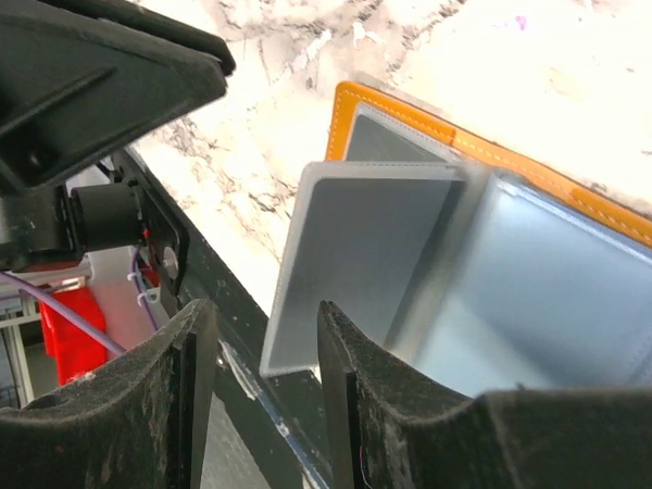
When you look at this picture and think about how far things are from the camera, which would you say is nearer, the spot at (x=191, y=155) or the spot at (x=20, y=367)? the spot at (x=191, y=155)
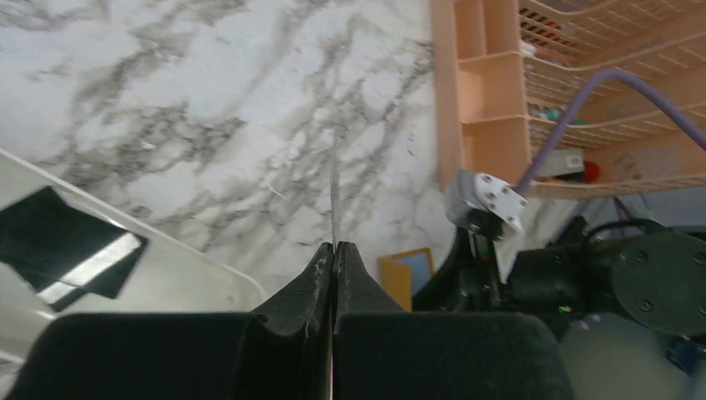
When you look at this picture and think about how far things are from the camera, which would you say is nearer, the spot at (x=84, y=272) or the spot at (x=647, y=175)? the spot at (x=84, y=272)
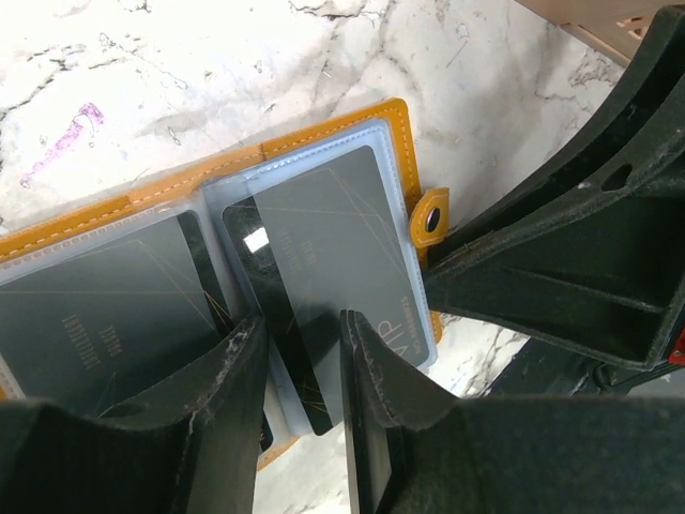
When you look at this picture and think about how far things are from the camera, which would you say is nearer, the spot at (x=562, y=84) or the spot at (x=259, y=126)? the spot at (x=259, y=126)
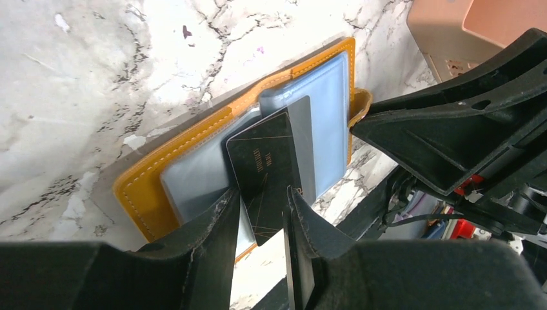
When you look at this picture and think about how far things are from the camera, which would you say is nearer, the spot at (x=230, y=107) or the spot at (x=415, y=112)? the spot at (x=230, y=107)
